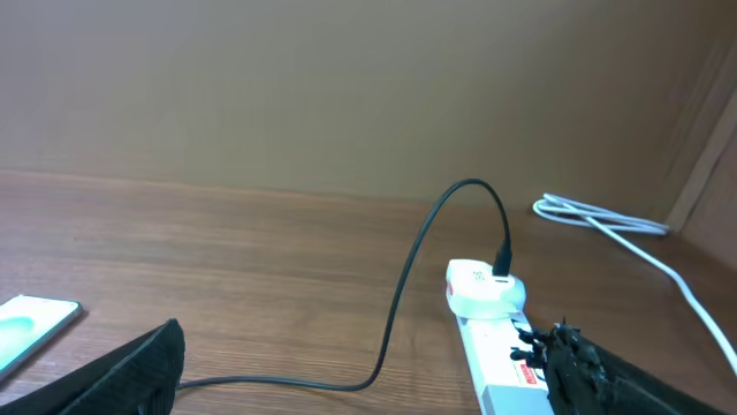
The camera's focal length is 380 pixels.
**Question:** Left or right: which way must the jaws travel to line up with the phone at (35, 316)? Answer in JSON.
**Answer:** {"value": "left"}

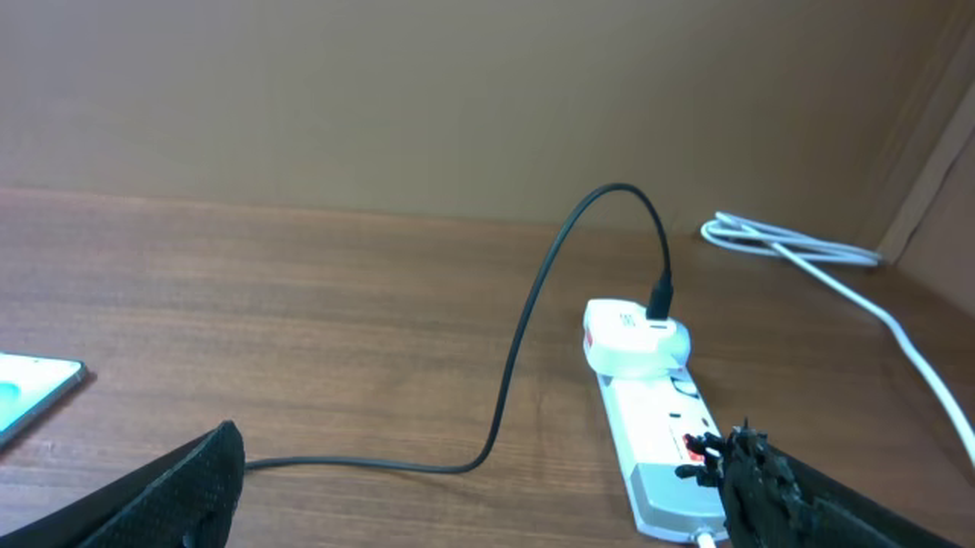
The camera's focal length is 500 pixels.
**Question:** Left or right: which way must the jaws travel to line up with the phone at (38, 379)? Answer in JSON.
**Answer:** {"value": "left"}

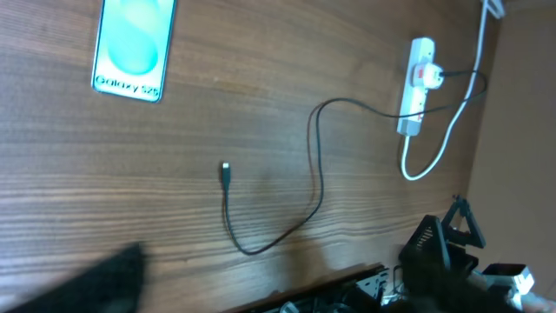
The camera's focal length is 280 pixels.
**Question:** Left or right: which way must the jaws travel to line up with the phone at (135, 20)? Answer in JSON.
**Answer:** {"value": "left"}

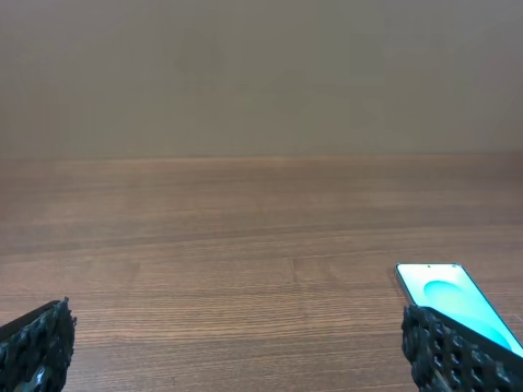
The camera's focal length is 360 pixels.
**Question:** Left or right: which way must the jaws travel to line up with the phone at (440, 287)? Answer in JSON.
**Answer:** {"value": "right"}

